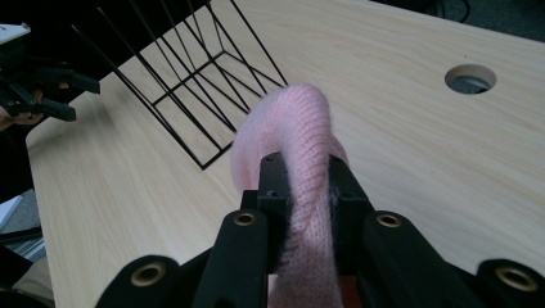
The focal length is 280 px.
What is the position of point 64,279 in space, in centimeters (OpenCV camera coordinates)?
(-24.7, 15.0, 33.0)

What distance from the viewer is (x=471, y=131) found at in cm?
28.4

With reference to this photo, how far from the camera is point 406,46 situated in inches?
14.88

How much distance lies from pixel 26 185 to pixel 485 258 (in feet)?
5.254

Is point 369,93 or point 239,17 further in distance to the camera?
point 239,17

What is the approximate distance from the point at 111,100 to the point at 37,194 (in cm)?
19.5

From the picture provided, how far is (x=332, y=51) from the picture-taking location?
415 millimetres

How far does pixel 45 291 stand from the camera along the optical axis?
42.2 cm

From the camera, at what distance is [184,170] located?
1.214 ft

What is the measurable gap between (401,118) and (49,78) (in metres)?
0.510

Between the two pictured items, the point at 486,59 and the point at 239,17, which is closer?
the point at 486,59

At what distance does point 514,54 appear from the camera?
0.322m

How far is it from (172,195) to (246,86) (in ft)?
0.625

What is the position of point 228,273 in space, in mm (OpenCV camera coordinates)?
(-8, 23, 53)

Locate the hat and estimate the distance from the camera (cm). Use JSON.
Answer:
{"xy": [302, 159], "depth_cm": 8.7}

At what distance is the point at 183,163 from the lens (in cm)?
37.6

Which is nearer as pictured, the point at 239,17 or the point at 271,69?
the point at 271,69

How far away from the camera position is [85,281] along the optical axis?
320 millimetres
